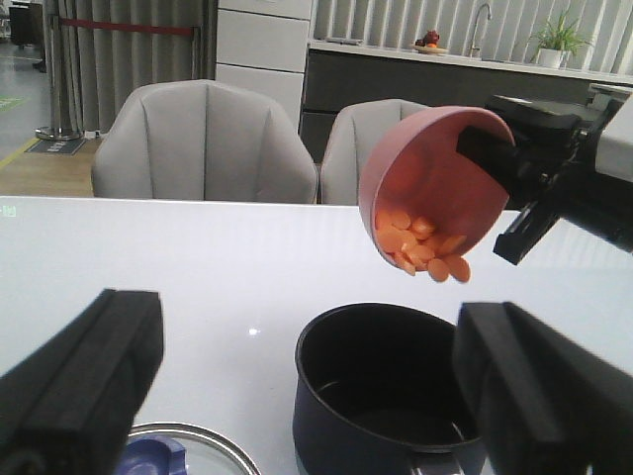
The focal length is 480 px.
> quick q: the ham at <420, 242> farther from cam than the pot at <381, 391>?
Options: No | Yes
No
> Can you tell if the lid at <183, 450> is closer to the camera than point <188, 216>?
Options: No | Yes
Yes
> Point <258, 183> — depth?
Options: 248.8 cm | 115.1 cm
115.1 cm
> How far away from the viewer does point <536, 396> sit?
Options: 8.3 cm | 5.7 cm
8.3 cm
